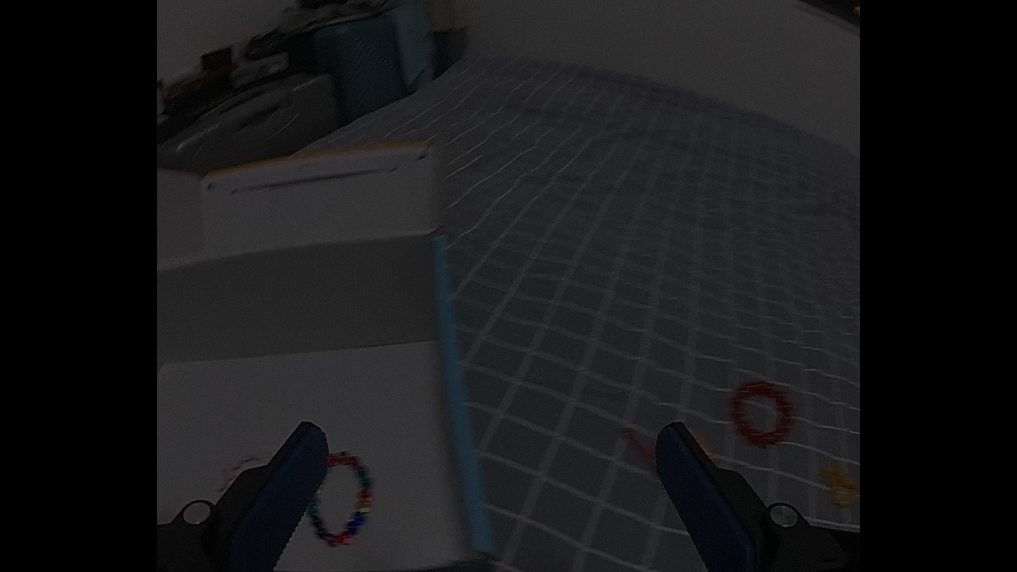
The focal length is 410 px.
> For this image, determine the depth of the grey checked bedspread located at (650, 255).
0.507 m
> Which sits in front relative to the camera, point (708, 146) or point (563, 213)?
Point (563, 213)
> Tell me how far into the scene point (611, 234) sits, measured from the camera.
0.540 m
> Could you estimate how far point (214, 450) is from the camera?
0.264 m
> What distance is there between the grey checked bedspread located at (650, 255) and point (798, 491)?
0.338 m
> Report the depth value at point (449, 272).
0.452 m
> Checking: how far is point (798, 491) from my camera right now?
0.255 m
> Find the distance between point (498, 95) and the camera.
0.940 m
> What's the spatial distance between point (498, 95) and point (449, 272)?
0.672 m
